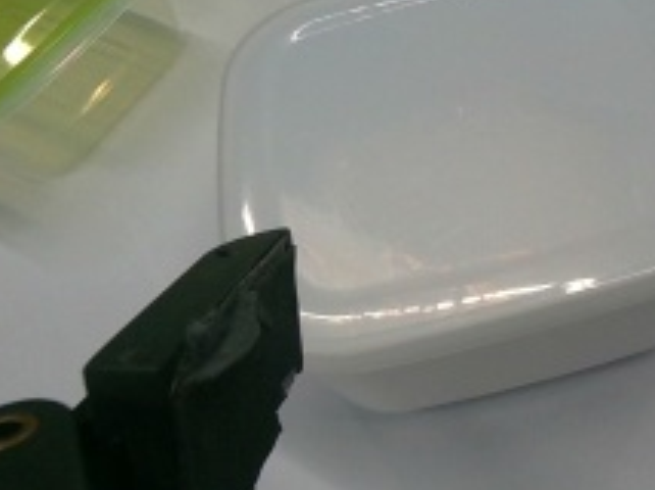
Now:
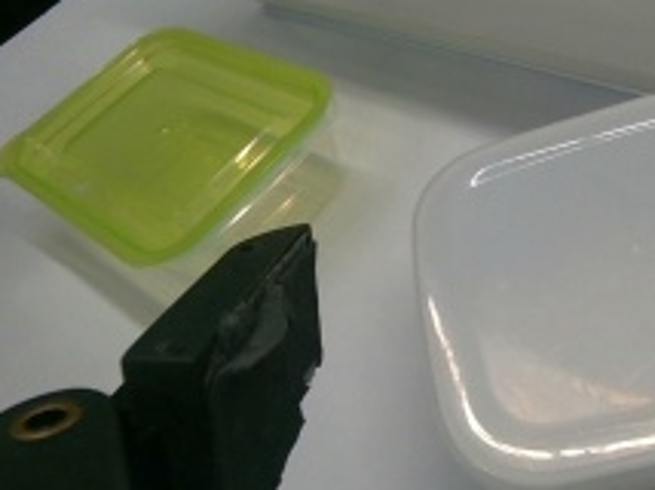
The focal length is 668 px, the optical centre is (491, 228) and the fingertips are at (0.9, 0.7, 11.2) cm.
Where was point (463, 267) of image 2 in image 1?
[273, 129]
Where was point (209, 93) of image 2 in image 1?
out of view
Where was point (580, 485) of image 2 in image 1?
[378, 352]
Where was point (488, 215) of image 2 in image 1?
[305, 75]
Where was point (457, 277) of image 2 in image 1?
[265, 139]
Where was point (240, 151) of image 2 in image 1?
[47, 4]
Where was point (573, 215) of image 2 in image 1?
[397, 76]
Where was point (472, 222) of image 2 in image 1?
[288, 81]
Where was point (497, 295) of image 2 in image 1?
[306, 157]
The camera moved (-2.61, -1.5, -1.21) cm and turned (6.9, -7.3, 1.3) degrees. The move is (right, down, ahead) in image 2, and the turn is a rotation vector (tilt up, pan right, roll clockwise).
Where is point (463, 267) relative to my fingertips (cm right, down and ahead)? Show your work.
Same point in image 1: (273, 129)
Lens distortion: small
Without the rotation = (273, 129) rotated by (-6.9, 7.3, -1.3) degrees = (364, 216)
Parallax in x = 364 − 463 = -99 px
Pixels from centre = 364 − 491 = -127 px
Depth = (focal length × move right − pixels from centre × move ahead) ÷ parallax = (668 × (-2.61) − (-127) × (-1.21)) ÷ (-99) = (-1743.48 − 153.67) ÷ (-99) = -1897.15 ÷ (-99) = 19.2 cm
Right of the camera = (x − centre x) × depth ÷ focal length = (463 − 491) × 19.2 ÷ 668 = -0.8 cm
Down from the camera = (y − centre y) × depth ÷ focal length = (267 − 228) × 19.2 ÷ 668 = 1.1 cm
Offset = (right, down, depth) − fingertips = (-0.8, 1.1, 19.2) − (0.9, 0.7, 11.2) = (-1.7, 0.4, 8.0) cm
Between the fingers? no
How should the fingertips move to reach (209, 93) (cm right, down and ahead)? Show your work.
Same point in image 1: out of view, so can't triangulate
Estimated depth ≈ 31.1 cm
Right of the camera = (x − centre x) × depth ÷ focal length = (209 − 491) × 31.1 ÷ 668 = -13.1 cm
Down from the camera = (y − centre y) × depth ÷ focal length = (93 − 228) × 31.1 ÷ 668 = -6.3 cm
Offset = (right, down, depth) − fingertips = (-13.1, -6.3, 31.1) − (0.9, 0.7, 11.2) = (-14.0, -7.0, 19.9) cm
Between the fingers? no
